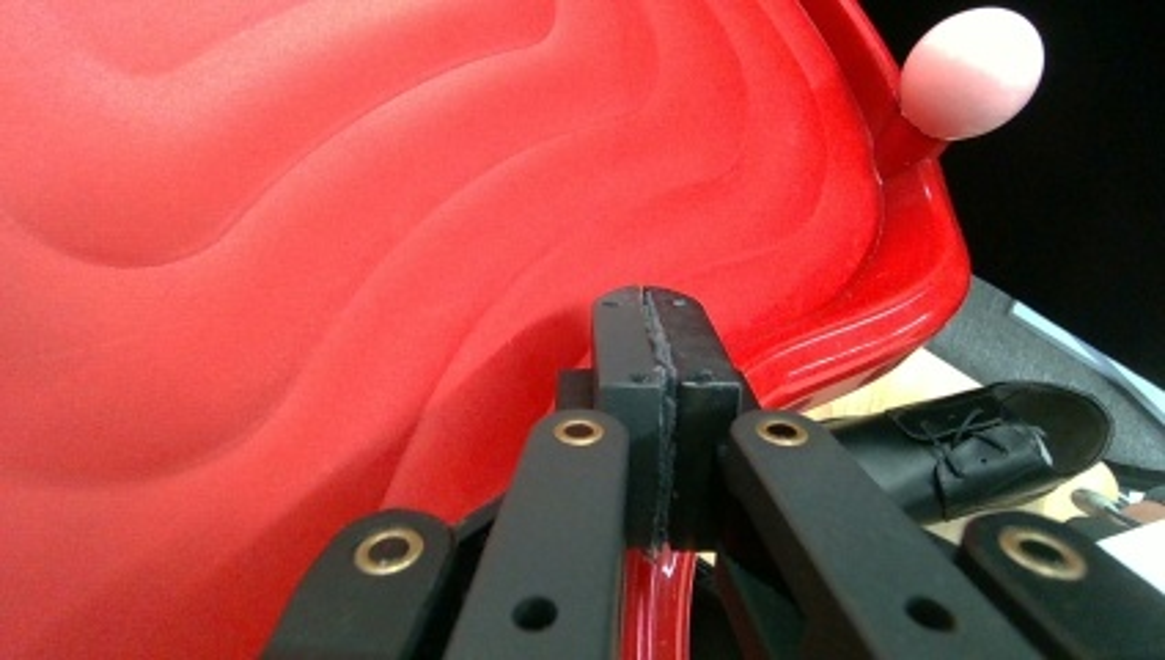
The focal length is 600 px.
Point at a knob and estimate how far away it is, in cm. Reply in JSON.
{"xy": [971, 72], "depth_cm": 14.0}
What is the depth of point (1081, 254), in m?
1.214
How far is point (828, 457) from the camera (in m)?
0.067
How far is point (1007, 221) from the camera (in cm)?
125.0
